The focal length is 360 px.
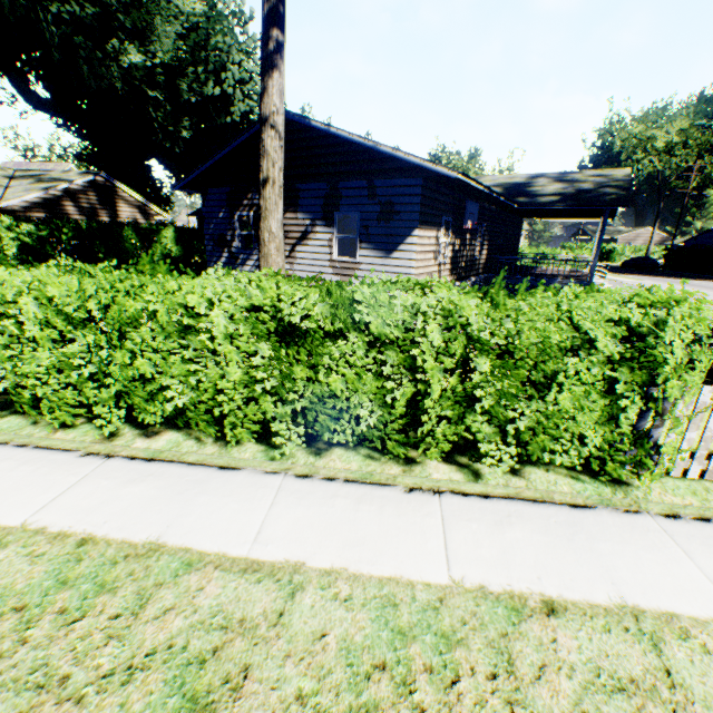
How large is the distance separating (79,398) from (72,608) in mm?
3162

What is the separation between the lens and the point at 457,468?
15.1ft

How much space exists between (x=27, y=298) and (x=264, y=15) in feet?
27.1

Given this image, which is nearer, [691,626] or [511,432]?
[691,626]

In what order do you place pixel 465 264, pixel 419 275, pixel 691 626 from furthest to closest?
pixel 465 264 > pixel 419 275 > pixel 691 626

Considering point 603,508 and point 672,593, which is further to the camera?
point 603,508

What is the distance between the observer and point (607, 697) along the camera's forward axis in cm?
224

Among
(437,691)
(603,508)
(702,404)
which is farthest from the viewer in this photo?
(702,404)

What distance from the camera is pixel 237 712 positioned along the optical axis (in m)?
2.11

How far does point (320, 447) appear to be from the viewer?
4961 mm

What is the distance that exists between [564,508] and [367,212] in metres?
10.2

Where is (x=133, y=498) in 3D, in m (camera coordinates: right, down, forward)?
(-2.35, 1.50, 3.76)

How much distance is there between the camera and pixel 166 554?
3.12m

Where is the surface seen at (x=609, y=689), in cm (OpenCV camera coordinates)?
(163, 214, 229)

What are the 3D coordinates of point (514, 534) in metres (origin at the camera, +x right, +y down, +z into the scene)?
(1.54, 1.74, 3.49)

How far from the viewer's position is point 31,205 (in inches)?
699

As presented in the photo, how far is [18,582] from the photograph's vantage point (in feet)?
9.28

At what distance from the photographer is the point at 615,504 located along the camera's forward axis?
3.93 meters

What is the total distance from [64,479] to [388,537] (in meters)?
3.65

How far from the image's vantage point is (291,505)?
375cm

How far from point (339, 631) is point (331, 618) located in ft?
0.35

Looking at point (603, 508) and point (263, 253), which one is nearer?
point (603, 508)

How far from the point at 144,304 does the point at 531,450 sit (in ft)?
16.3
